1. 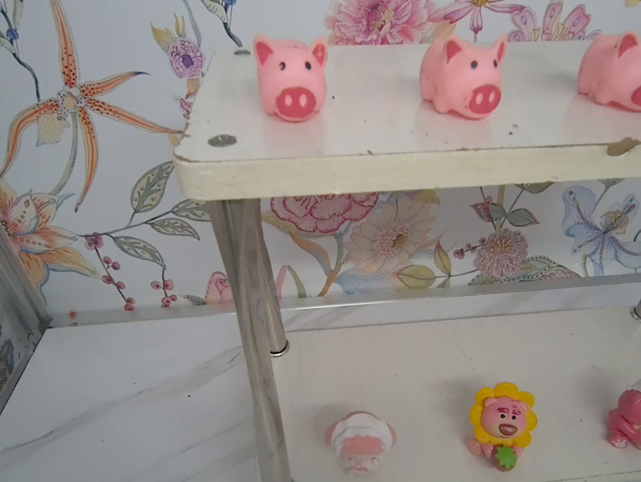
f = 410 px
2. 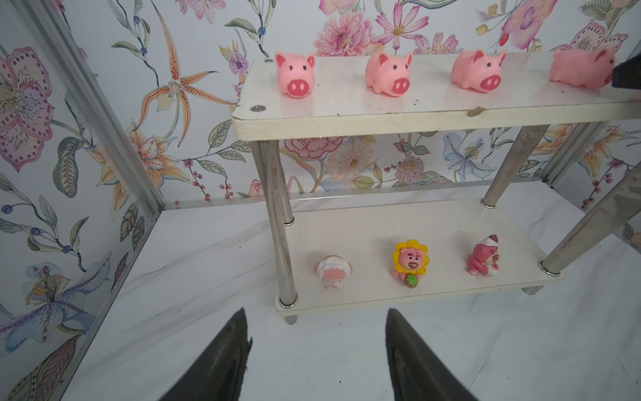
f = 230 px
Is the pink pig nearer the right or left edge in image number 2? Right
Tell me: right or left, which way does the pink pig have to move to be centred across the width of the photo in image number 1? Left
